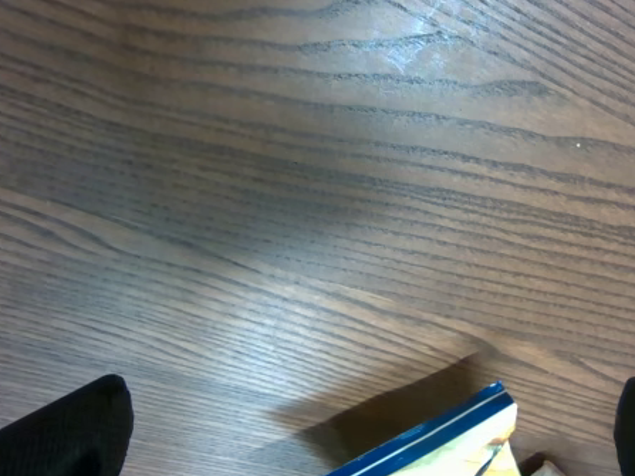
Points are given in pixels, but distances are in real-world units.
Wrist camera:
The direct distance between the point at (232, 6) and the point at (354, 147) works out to 7cm.
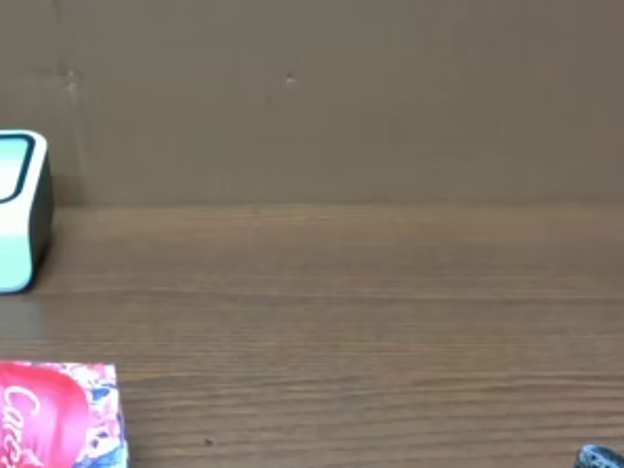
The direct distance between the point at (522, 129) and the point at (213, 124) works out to 28cm.
